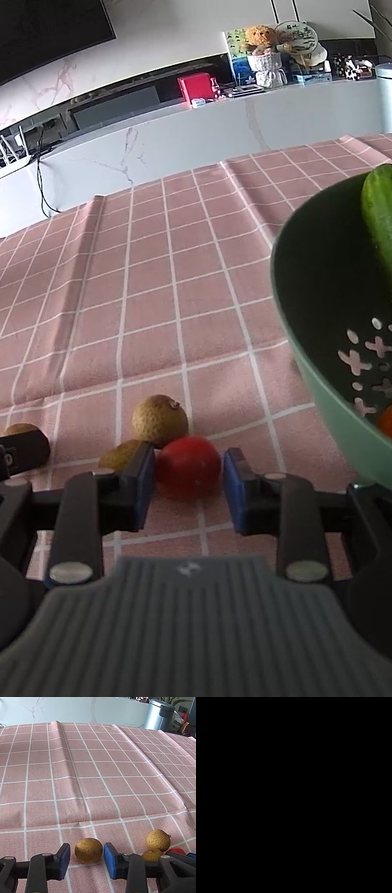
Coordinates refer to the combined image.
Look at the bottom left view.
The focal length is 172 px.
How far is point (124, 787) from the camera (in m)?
0.260
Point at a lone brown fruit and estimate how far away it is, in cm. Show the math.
Pixel: (88, 850)
Opposite edges: (88, 837), (88, 863)
Span in the image = 863 − 837 = 26 px
True span ≈ 2.5 cm
Depth = focal length × true span / span in the image = 172 × 2.5 / 26 = 16.5 cm
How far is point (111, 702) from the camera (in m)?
1.441
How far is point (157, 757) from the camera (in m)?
0.357
